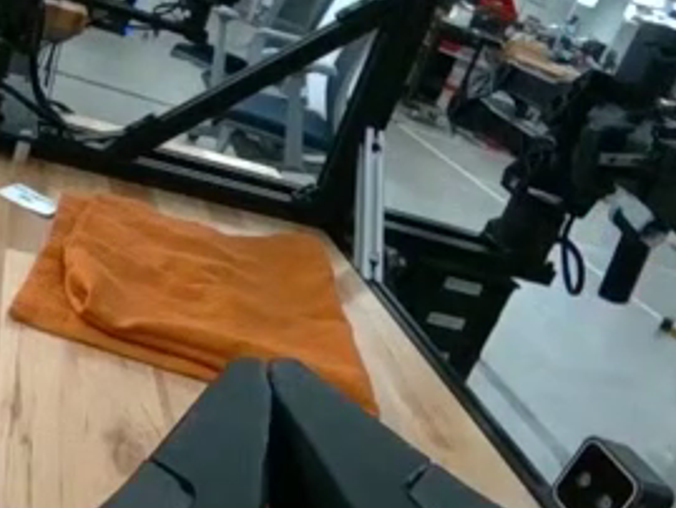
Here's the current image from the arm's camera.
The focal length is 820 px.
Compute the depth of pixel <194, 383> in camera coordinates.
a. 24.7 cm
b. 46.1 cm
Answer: b
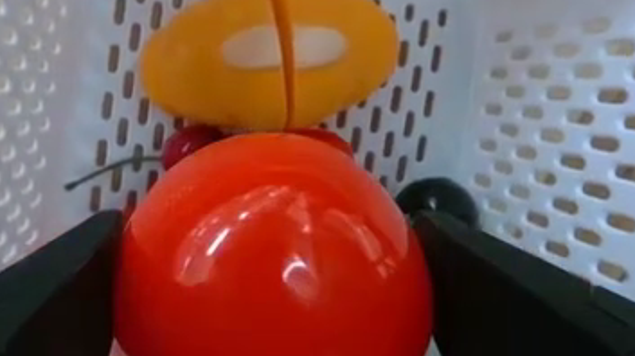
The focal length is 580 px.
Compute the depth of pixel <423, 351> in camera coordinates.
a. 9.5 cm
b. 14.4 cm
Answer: a
